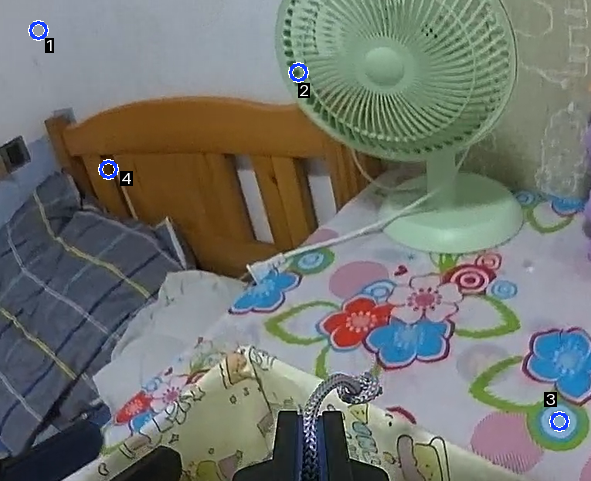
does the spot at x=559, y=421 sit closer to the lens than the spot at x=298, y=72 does Yes.
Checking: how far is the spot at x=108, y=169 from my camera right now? 1.146 m.
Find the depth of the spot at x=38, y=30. 1.058 m.
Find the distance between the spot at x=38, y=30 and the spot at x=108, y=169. 0.455 m.
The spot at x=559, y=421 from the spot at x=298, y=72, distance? 0.376 m.
